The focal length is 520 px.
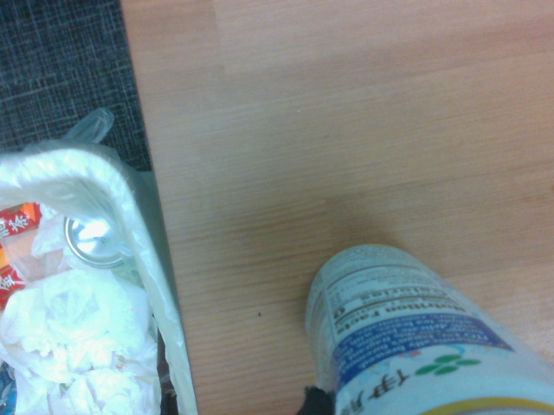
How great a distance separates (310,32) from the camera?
0.213 m

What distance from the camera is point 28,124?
705 mm

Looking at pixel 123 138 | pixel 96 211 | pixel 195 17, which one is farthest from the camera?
pixel 123 138

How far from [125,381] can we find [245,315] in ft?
0.762

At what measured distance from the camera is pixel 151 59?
21.5cm

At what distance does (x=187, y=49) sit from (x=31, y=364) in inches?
12.86

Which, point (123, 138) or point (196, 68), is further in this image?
point (123, 138)

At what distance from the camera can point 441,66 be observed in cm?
21.4

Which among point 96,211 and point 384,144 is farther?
point 96,211

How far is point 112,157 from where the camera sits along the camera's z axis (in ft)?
1.001

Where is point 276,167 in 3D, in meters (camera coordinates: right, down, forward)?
(-0.001, -0.015, 0.219)

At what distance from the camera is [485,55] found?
21.3cm

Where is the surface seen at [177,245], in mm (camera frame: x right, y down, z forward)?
(-43, 19, 224)

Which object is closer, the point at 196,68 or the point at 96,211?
the point at 196,68

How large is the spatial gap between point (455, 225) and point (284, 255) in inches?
2.88

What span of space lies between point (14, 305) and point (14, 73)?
41.1 centimetres

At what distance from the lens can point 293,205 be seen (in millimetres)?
221

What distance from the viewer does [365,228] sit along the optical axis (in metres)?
0.222

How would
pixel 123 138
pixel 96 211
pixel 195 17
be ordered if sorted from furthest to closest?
pixel 123 138 → pixel 96 211 → pixel 195 17

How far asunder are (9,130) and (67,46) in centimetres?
13.7

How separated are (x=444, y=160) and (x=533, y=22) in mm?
64

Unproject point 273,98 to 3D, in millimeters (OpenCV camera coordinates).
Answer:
(-2, -43, 216)

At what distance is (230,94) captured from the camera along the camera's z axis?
21.6 cm
